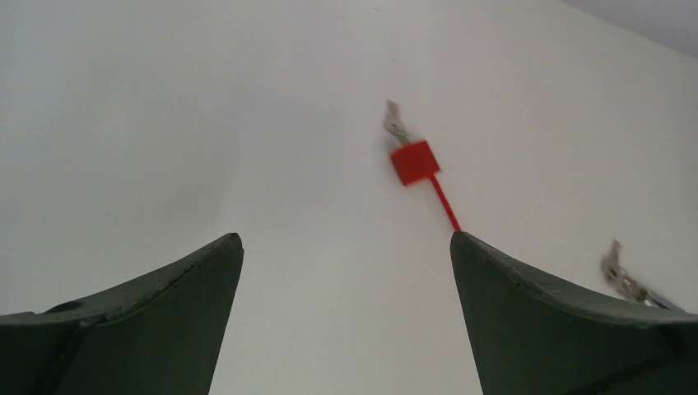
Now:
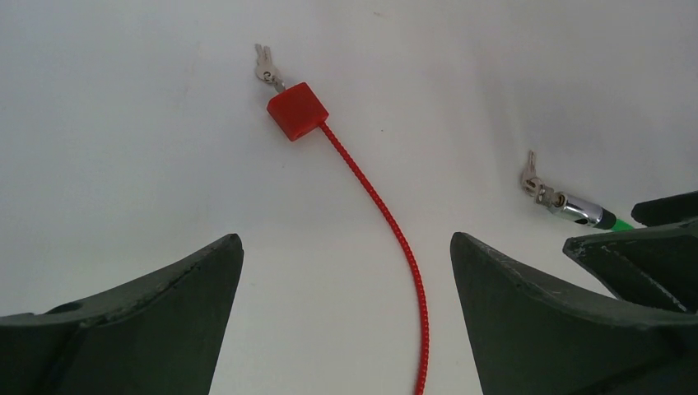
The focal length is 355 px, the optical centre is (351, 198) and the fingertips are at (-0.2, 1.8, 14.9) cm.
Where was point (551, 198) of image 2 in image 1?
[634, 292]
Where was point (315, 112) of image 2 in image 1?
[429, 166]
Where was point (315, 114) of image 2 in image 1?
[429, 168]
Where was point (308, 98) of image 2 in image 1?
[425, 153]
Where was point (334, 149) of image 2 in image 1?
[439, 200]
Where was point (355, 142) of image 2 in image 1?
[457, 199]
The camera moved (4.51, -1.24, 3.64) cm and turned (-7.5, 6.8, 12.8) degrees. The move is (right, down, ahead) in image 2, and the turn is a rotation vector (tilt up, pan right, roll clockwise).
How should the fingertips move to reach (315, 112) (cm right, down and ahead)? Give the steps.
Match in image 1: (429, 166)
Lens distortion: small
Corrected for the turn = (429, 166) rotated by (7.5, -6.8, -12.8) degrees = (373, 108)
Disparity in x = 373 - 315 = 58 px
Pixels from centre = 373 - 351 = 22 px
Depth = (focal length * move right - pixels from centre * move ahead) / disparity = (355 * 4.51 - 22 * 3.64) / 58 = (1601.05 - 80.08) / 58 = 1520.97 / 58 = 26.2 cm
Right of the camera = (x - centre x) * depth / focal length = (315 - 351) * 26.2 / 355 = -2.7 cm
Down from the camera = (y - centre y) * depth / focal length = (112 - 198) * 26.2 / 355 = -6.3 cm
From the fingertips = (right, down, depth) - fingertips = (-2.7, -6.3, 26.2) - (-0.2, 1.8, 14.9) = (-2.5, -8.1, 11.3) cm
Between the fingers? no
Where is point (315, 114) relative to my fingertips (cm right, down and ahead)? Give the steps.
Match in image 1: (429, 168)
Lens distortion: small
Corrected for the turn = (429, 168) rotated by (7.5, -6.8, -12.8) degrees = (374, 110)
Disparity in x = 374 - 315 = 59 px
Pixels from centre = 374 - 351 = 23 px
Depth = (focal length * move right - pixels from centre * move ahead) / disparity = (355 * 4.51 - 23 * 3.64) / 59 = (1601.05 - 83.72) / 59 = 1517.33 / 59 = 25.7 cm
Right of the camera = (x - centre x) * depth / focal length = (315 - 351) * 25.7 / 355 = -2.6 cm
Down from the camera = (y - centre y) * depth / focal length = (114 - 198) * 25.7 / 355 = -6.1 cm
From the fingertips = (right, down, depth) - fingertips = (-2.6, -6.1, 25.7) - (-0.2, 1.8, 14.9) = (-2.4, -7.9, 10.8) cm
Between the fingers? no
